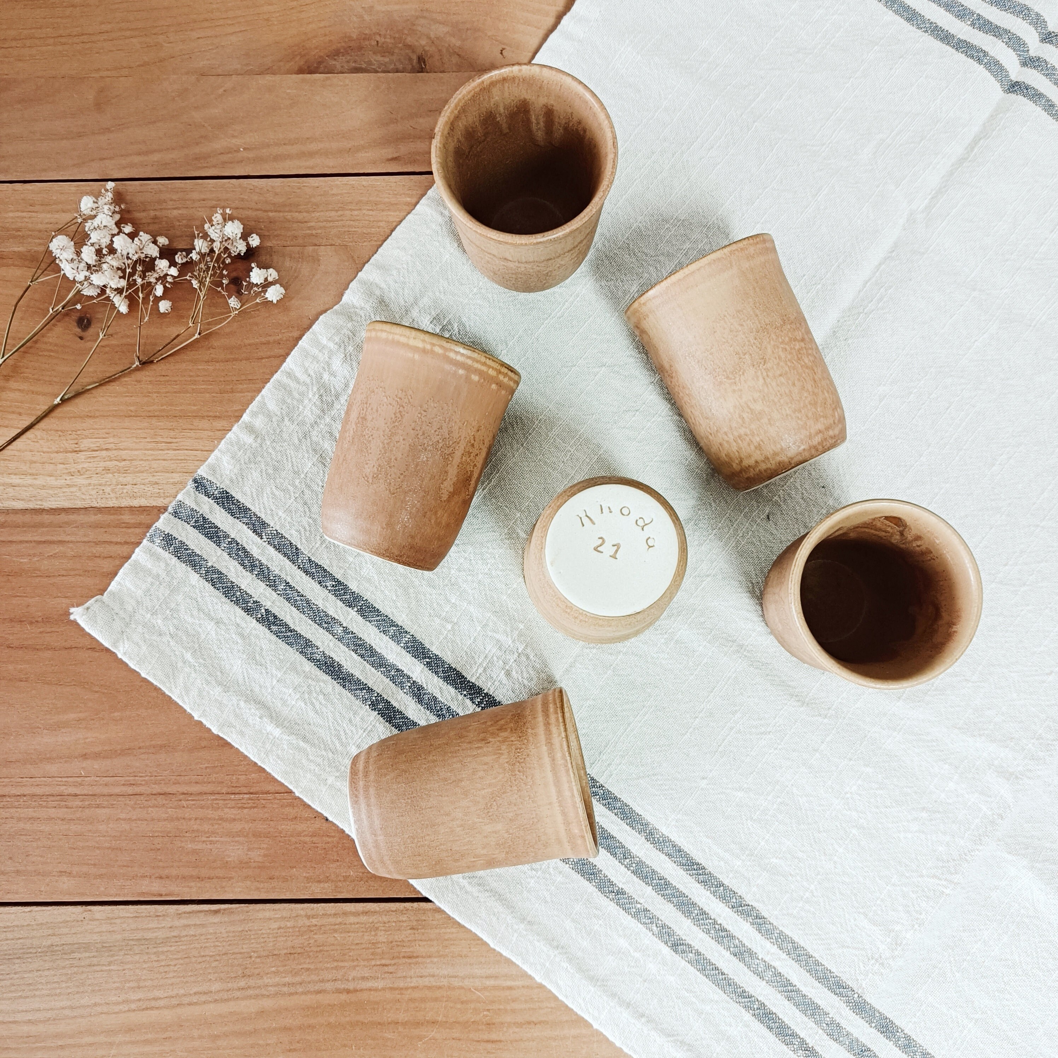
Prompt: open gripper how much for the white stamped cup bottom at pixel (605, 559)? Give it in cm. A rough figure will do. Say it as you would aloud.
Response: Six centimetres.

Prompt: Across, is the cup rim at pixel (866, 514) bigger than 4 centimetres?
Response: Yes.

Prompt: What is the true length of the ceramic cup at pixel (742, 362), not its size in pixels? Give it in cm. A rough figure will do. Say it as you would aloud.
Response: Nine centimetres.

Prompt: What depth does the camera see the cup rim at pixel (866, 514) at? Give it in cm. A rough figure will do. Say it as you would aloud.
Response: Forty-four centimetres.

